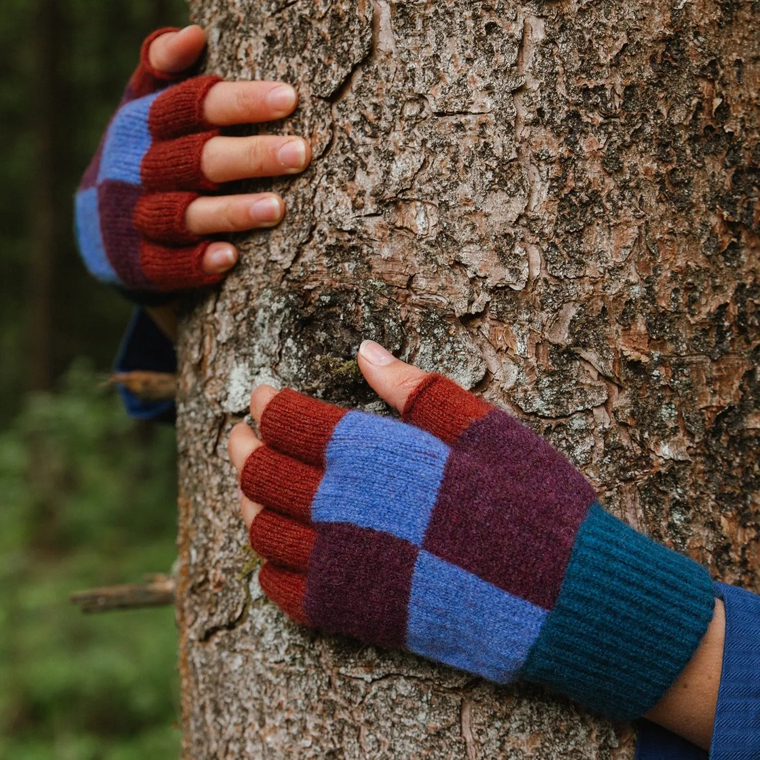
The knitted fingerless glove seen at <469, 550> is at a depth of 41.3 cm.
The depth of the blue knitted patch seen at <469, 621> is 41.5 cm.
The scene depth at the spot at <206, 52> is 50.3 cm.
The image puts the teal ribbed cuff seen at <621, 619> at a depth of 41.5 cm.
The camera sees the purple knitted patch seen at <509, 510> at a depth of 41.5 cm.
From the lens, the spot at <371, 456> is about 42.3 cm away.
